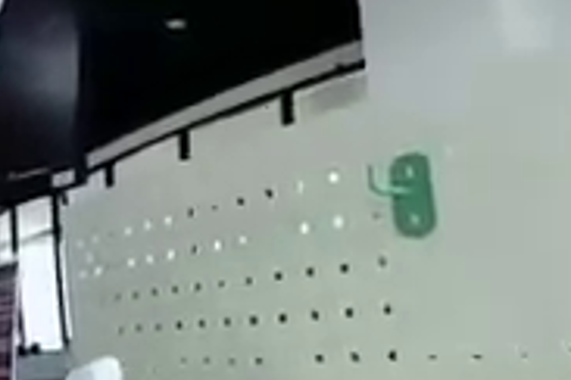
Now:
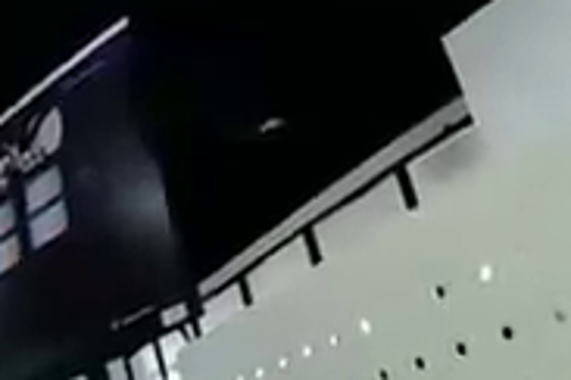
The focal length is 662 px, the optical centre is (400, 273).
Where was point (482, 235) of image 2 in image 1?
[302, 160]
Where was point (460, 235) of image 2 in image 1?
[288, 157]
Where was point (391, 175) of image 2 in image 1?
[276, 99]
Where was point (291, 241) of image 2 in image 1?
[167, 138]
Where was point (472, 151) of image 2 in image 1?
[356, 93]
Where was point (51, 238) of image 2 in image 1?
out of view
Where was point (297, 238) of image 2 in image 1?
[173, 137]
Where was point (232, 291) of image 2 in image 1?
[101, 173]
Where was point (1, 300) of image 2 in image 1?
out of view
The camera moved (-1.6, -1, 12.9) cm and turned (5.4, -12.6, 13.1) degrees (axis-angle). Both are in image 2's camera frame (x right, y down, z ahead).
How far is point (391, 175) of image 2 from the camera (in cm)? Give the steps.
In image 1: (276, 99)
Lens distortion: too large to triangulate
Depth by eye ≈ 415.5 cm
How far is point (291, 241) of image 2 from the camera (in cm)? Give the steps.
In image 1: (167, 138)
Lens distortion: too large to triangulate
Depth by eye ≈ 485.0 cm
